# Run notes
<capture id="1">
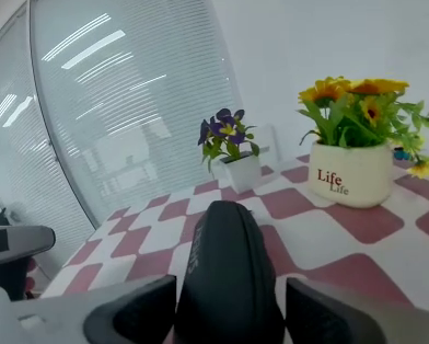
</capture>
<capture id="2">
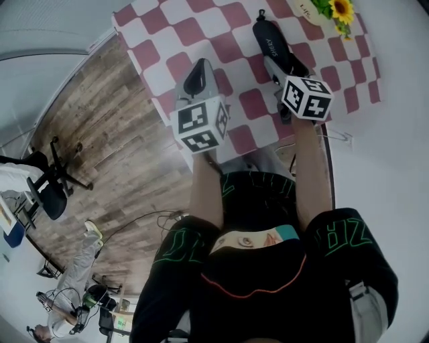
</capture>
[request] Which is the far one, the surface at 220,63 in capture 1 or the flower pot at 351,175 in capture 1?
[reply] The surface at 220,63 in capture 1.
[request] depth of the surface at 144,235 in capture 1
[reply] 277 mm.
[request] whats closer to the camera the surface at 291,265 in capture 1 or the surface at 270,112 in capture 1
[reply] The surface at 291,265 in capture 1.
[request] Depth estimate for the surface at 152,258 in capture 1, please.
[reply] 205 mm.
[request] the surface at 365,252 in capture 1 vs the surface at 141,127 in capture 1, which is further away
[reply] The surface at 141,127 in capture 1.
